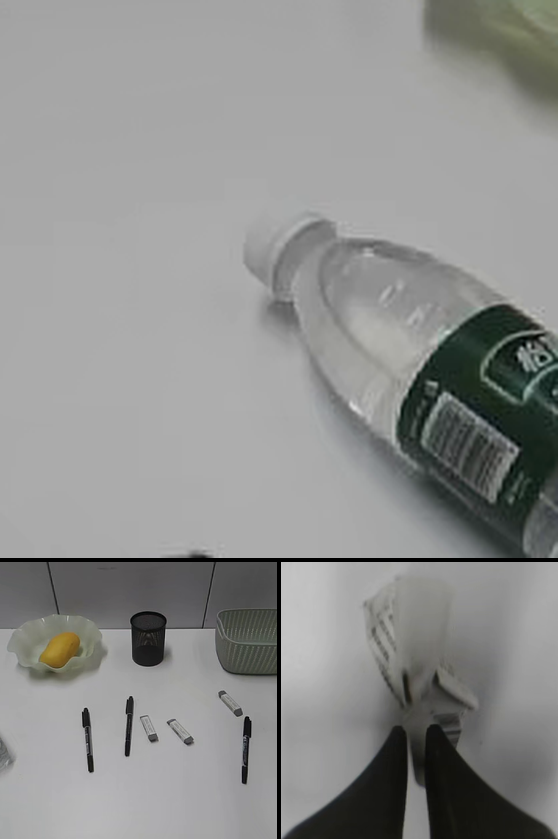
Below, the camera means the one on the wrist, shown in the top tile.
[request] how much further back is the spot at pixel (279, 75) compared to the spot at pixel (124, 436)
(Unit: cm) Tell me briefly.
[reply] Close to 13.2 centimetres.
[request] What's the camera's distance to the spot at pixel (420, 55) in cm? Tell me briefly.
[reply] Approximately 58.0 centimetres.
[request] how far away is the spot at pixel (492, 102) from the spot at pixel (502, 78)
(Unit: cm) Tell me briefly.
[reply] I get 1.7 centimetres.
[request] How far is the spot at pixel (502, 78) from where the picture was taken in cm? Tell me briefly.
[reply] Looks like 56.4 centimetres.
